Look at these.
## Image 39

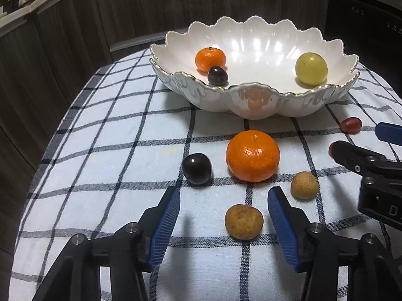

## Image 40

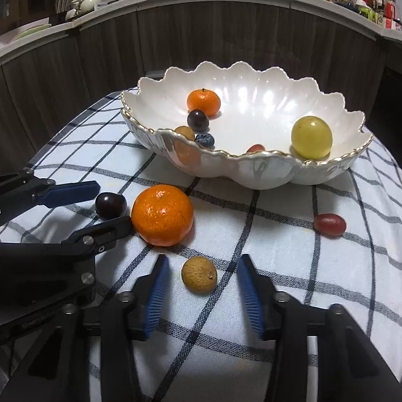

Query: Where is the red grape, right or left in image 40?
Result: right
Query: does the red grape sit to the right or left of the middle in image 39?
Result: right
